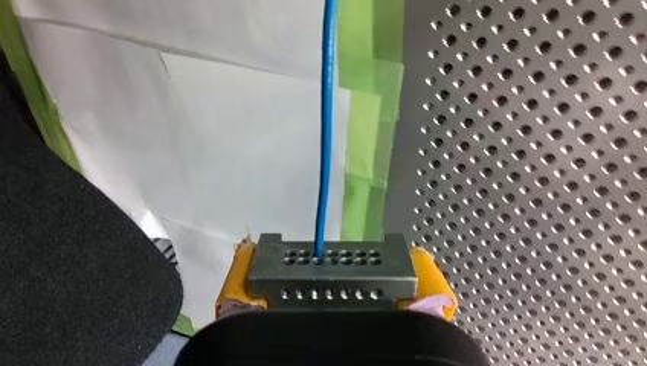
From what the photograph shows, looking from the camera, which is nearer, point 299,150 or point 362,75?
point 362,75

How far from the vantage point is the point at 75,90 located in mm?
521

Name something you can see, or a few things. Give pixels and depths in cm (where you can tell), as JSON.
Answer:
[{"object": "perforated table", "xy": [534, 153], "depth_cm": 33.8}, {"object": "blue cable", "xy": [324, 138]}, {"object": "connector", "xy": [333, 264]}]

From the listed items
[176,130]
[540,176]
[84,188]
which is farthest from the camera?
[84,188]

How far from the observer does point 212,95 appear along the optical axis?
0.439 m

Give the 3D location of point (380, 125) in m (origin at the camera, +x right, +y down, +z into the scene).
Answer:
(0.045, -0.058, 0.377)

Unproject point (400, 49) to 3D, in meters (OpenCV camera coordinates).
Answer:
(0.055, -0.107, 0.336)

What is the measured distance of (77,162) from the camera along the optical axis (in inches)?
23.72

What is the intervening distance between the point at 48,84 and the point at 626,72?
0.569m

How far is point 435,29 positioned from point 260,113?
0.178 m

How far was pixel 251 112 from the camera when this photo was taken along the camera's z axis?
0.430 meters

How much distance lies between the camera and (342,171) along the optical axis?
0.420 m

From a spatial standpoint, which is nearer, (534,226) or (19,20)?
(534,226)

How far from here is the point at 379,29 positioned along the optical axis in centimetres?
33.4

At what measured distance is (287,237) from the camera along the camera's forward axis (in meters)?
0.508

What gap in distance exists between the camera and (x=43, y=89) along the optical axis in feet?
1.784

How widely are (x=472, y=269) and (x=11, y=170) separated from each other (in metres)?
0.541

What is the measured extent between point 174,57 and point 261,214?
18.2 cm
